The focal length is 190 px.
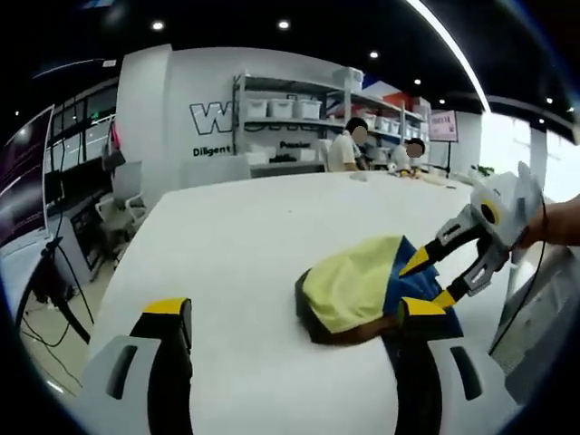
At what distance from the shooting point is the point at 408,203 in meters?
0.663

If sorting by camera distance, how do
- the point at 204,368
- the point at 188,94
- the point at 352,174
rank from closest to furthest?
1. the point at 204,368
2. the point at 352,174
3. the point at 188,94

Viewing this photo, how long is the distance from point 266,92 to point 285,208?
2.570 meters

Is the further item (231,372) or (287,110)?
(287,110)

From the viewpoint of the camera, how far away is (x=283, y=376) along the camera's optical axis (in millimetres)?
145

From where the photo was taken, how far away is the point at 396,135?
3.058 metres

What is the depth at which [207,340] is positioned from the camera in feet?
0.588

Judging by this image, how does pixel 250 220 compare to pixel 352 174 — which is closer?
pixel 250 220

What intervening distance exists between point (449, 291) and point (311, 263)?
235 mm

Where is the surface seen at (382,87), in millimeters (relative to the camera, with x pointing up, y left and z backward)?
(2991, -2052, -3347)

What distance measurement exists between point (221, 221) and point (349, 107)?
261.6 centimetres

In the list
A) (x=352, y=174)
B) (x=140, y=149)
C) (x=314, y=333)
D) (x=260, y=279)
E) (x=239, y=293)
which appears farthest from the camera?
(x=140, y=149)

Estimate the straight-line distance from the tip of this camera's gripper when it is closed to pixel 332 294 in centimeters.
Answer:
10.3

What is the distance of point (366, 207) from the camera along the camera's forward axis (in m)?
0.618

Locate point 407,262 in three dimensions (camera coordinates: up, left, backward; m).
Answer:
(-0.076, -0.190, -0.276)

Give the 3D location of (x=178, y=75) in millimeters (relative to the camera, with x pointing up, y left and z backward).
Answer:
(1904, 1563, -1699)

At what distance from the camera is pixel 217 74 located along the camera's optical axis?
1.966 m

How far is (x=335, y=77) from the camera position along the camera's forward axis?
2.569 m

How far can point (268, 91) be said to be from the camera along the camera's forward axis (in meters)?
2.402

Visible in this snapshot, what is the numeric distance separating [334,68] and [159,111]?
9.757ft

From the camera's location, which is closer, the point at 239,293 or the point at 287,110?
the point at 239,293

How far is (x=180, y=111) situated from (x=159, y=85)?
0.505m

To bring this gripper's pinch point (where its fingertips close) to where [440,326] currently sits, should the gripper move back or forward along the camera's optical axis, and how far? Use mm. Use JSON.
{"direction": "back", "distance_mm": 68}

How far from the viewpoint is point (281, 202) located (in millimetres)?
662

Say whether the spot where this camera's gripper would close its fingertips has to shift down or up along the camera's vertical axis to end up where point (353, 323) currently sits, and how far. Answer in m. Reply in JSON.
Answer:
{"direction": "down", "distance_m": 0.068}

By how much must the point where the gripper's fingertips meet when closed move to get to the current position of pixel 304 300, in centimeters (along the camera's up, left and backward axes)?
(-6.6, -1.7, -12.7)

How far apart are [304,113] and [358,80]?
132.7 centimetres
